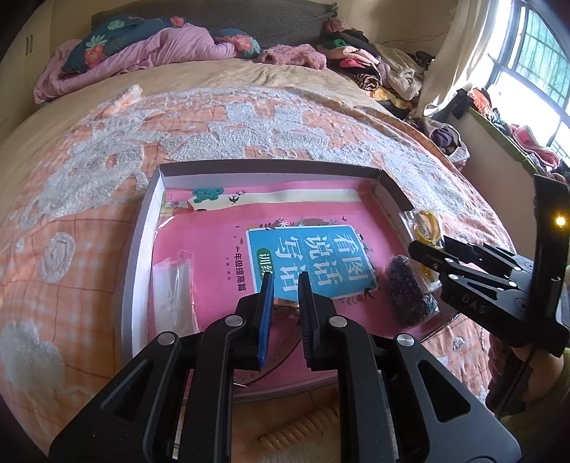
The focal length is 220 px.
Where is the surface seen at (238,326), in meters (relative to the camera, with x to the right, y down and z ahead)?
(-0.017, 0.036, 0.072)

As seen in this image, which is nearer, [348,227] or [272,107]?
[348,227]

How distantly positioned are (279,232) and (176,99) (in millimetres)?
489

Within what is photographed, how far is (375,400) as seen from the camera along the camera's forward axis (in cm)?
3.9

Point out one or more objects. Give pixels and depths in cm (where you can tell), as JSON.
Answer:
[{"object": "pink book", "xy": [306, 260], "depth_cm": 20.8}, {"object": "clear packet", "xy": [175, 289]}, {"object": "shallow box", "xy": [143, 228], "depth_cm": 16.8}, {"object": "window", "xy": [534, 71]}]

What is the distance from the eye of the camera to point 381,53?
1.229m

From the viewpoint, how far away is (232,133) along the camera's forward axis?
1.149 feet

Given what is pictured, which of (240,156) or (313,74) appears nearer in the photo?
(240,156)

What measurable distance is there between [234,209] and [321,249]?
0.340 feet

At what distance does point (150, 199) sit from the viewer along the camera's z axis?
190 mm

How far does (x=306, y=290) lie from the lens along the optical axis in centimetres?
9.8

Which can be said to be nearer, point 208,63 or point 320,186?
point 320,186

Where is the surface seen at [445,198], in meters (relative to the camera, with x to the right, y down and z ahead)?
(0.342, -0.061, 0.372)

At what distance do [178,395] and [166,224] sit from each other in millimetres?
190

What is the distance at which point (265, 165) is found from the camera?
25.7 cm

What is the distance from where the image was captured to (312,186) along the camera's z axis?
0.284 meters

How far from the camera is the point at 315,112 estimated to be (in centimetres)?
51.3

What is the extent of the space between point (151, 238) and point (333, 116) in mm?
517
